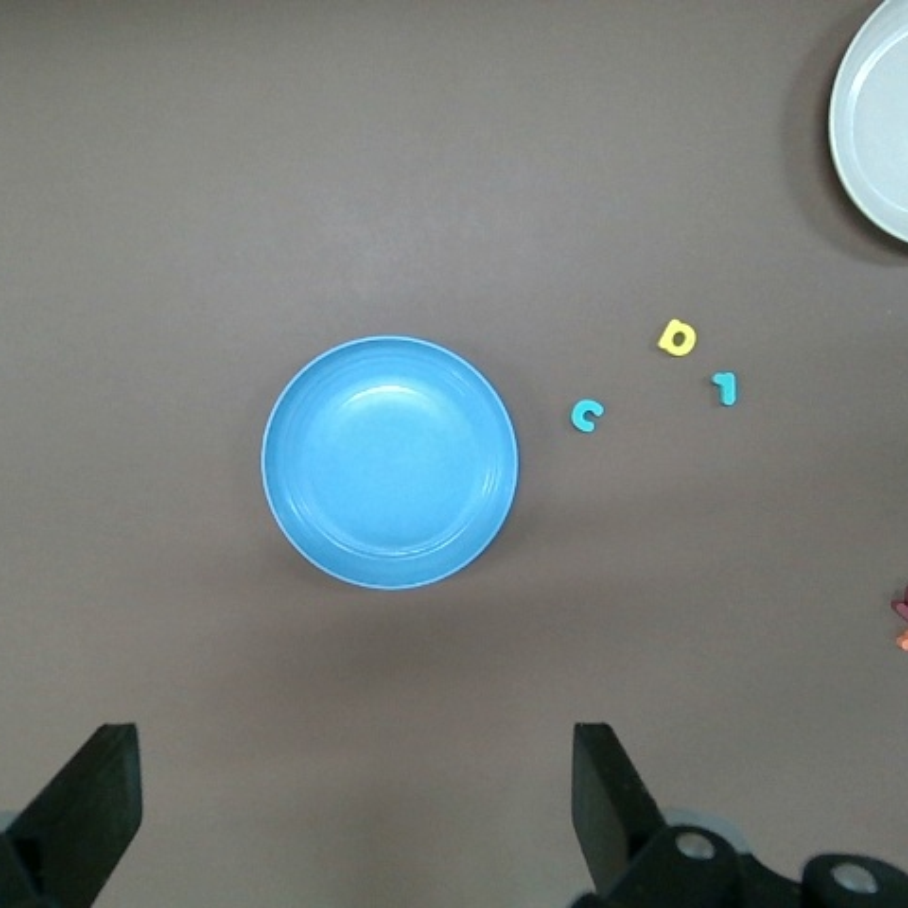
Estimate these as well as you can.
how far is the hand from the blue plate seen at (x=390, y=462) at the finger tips 0.425 meters from the fingertips.
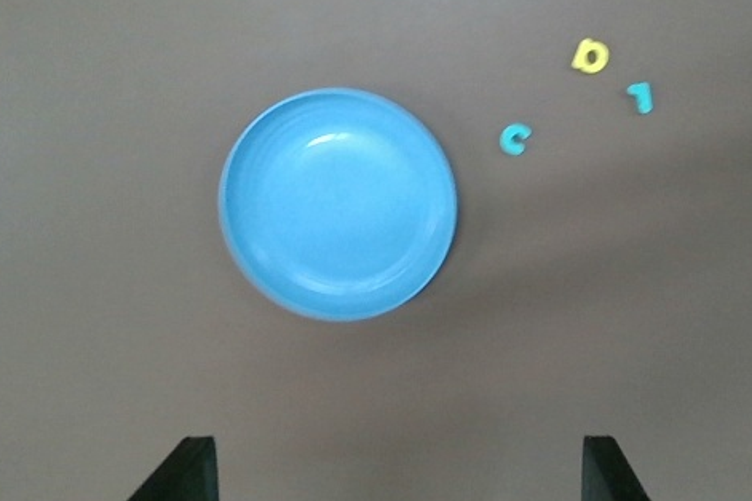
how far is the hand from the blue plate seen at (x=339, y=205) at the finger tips 0.388 meters from the fingertips.
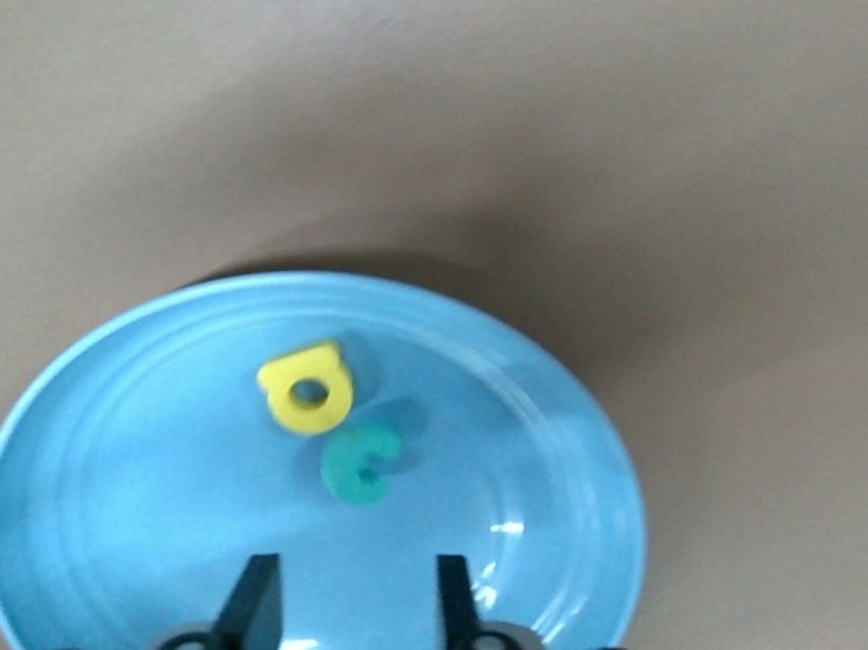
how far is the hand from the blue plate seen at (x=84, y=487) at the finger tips 0.093 meters from the fingertips.
